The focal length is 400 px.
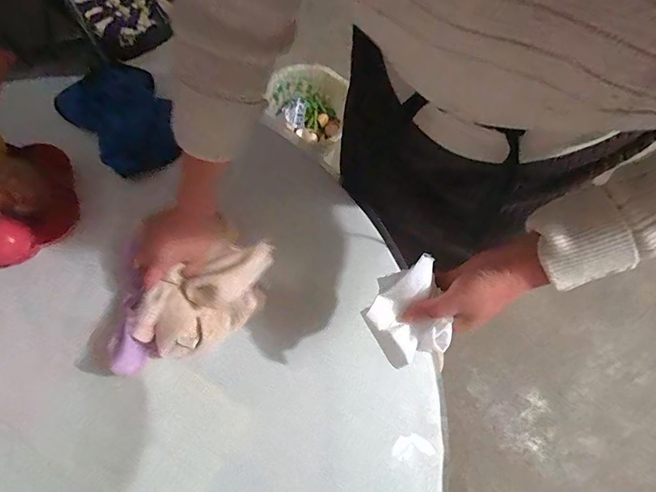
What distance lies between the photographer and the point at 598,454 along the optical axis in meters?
1.106

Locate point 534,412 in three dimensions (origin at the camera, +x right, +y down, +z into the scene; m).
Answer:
(0.599, 0.489, 1.155)

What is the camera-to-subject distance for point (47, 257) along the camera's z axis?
0.584 metres

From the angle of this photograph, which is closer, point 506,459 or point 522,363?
point 506,459

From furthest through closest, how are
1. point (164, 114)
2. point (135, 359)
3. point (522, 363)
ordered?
point (522, 363), point (164, 114), point (135, 359)

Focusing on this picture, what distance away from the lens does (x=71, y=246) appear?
0.598 metres

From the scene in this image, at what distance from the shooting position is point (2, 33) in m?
1.269

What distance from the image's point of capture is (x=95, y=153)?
0.637 metres

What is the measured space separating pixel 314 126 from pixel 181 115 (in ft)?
2.671

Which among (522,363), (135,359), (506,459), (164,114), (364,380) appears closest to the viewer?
(135,359)

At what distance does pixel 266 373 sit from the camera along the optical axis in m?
0.578

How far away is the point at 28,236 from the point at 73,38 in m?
1.305

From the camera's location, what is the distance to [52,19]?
1437mm

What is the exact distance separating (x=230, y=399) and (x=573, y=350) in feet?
3.670

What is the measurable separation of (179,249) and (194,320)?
102 millimetres

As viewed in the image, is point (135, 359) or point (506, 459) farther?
point (506, 459)

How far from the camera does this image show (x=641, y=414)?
1.161 meters

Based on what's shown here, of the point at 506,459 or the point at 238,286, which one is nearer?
the point at 238,286

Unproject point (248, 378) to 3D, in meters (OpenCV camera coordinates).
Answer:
(-0.118, 0.196, 0.567)

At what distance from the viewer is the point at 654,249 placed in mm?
354

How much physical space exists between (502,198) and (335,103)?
32.66 inches

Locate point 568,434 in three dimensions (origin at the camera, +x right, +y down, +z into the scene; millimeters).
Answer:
(679, 540, 1126)

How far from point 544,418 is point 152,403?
110.3 centimetres
